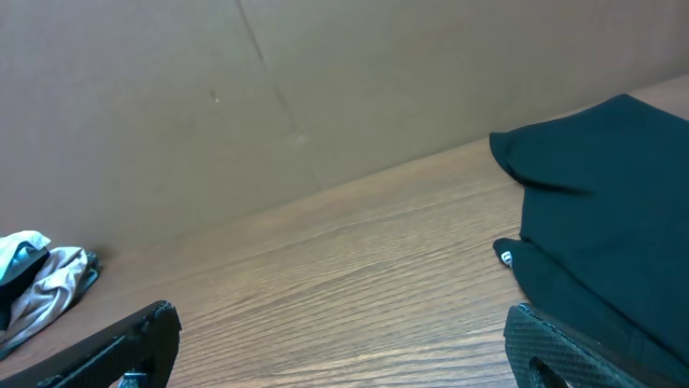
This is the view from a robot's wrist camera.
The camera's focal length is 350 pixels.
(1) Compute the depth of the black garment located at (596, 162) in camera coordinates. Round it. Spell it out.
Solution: forty centimetres
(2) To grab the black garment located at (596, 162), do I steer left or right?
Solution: right
